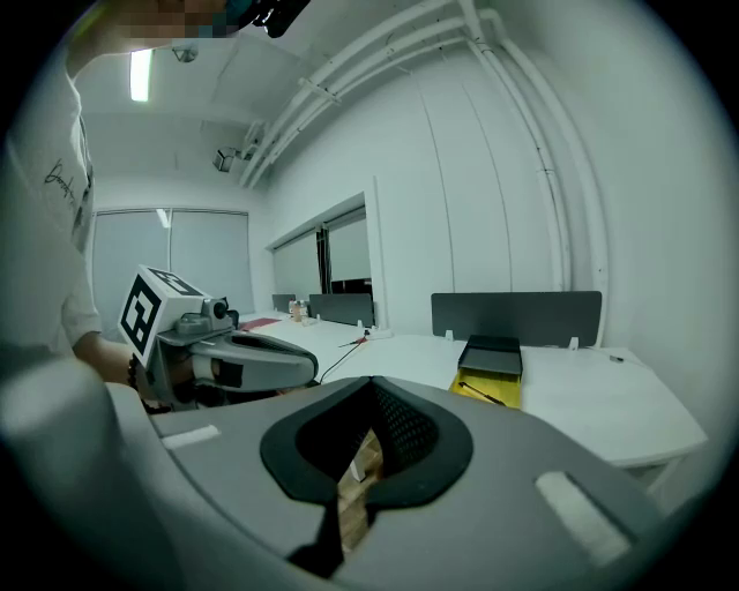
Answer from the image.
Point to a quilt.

Not in this picture.

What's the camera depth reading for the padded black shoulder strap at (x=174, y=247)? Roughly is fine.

Not in view.

Need depth of the box at (x=491, y=356) from the camera. Roughly is fine.

52 cm.

Which is further into the scene, the surface at (x=507, y=397) or the surface at (x=366, y=246)?

The surface at (x=366, y=246).

